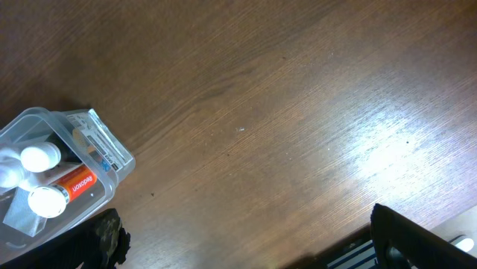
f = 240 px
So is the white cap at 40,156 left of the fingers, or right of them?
left
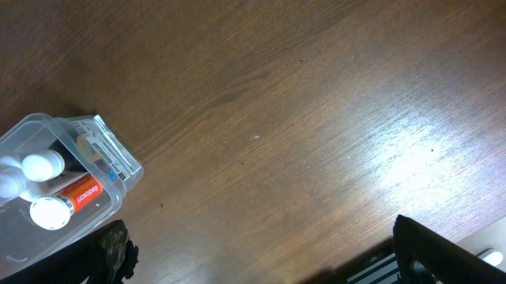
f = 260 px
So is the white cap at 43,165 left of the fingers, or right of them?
left
